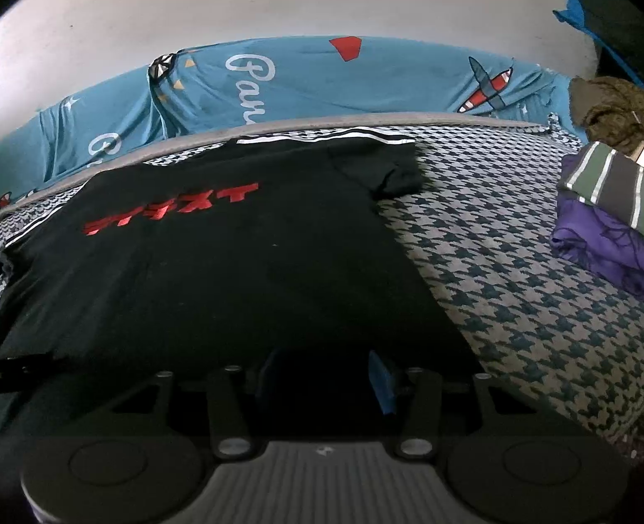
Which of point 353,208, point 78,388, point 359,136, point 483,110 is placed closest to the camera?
point 78,388

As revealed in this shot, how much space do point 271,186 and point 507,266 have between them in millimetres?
242

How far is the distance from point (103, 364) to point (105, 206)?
246 mm

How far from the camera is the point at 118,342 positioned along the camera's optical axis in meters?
0.177

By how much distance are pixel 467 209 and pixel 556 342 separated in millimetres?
166

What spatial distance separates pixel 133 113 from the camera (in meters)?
0.432

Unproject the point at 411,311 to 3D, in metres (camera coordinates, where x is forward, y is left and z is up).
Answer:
(0.185, -0.056, -0.030)

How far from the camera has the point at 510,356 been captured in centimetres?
15.6

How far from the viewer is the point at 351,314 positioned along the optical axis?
0.189 meters

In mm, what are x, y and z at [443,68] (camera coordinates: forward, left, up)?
(496, -237, 386)

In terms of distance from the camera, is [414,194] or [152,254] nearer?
[152,254]

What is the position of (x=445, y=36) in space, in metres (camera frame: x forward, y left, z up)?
(0.543, -0.285, 0.534)

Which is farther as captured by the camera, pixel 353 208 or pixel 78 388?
pixel 353 208

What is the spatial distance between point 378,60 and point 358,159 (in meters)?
0.281

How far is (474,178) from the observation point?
336 millimetres

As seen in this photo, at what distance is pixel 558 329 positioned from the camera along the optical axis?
16.7cm

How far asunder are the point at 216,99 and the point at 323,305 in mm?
439

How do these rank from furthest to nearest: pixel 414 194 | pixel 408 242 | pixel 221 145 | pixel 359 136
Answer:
pixel 221 145
pixel 359 136
pixel 414 194
pixel 408 242

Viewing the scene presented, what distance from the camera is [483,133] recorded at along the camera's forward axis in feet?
1.566

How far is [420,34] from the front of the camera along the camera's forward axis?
537 millimetres

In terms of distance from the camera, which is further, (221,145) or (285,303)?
(221,145)

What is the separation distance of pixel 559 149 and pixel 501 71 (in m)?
0.215

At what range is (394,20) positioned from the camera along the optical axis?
0.514 metres
